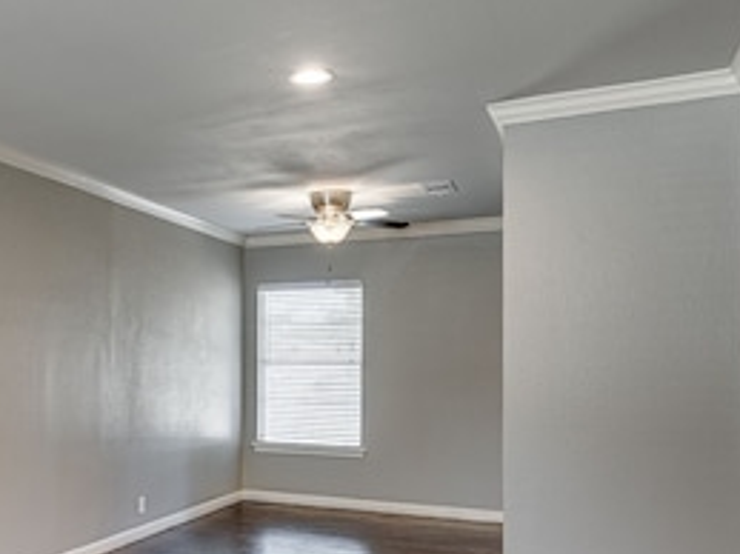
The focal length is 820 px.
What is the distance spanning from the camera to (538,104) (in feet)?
13.6

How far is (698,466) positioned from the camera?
3.90 meters

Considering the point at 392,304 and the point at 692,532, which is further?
the point at 392,304

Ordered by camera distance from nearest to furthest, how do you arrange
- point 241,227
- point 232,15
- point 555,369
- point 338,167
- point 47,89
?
point 232,15 → point 47,89 → point 555,369 → point 338,167 → point 241,227

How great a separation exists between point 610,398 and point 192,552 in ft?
9.86

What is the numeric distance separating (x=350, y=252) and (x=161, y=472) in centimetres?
268

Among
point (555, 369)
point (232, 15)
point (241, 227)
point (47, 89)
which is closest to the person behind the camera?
point (232, 15)

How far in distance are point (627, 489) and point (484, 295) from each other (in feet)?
11.4

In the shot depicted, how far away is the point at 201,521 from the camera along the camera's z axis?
6.55 metres

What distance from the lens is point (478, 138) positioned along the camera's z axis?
476 centimetres

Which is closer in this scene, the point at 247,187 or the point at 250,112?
the point at 250,112

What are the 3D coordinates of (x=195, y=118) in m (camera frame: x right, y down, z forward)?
(-0.88, -0.78, 4.05)

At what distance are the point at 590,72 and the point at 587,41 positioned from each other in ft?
1.22

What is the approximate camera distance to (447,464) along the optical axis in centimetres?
725

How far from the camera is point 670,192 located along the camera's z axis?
159 inches

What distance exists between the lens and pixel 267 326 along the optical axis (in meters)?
7.78

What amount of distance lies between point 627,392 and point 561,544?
76cm

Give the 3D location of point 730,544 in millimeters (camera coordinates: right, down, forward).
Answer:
(1441, 1142, 3846)

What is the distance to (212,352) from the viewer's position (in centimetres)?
711

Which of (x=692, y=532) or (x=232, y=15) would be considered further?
(x=692, y=532)

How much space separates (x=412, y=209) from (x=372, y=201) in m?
0.56

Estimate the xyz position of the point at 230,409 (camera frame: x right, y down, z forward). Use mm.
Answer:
(-1306, 1230, 7421)

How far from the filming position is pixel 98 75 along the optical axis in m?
3.36
